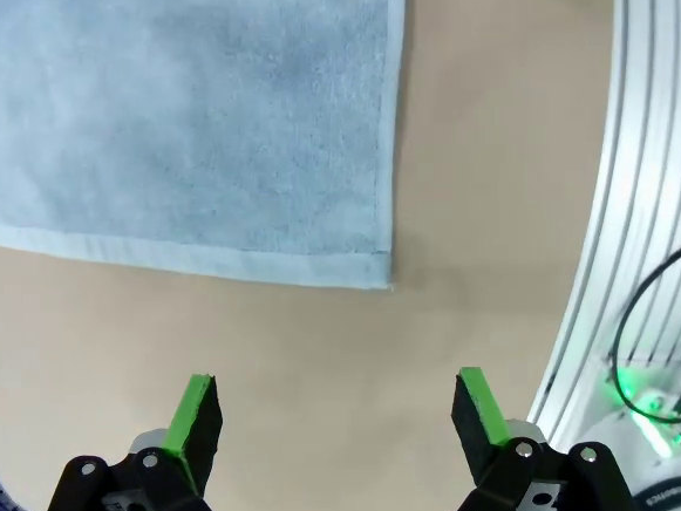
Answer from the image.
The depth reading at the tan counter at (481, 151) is 191 millimeters.
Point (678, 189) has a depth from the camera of 302 millimeters.
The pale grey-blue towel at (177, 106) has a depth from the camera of 200 millimeters.
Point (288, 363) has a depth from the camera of 245 millimeters.
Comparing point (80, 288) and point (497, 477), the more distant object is point (80, 288).
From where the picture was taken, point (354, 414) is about 253 millimeters away.
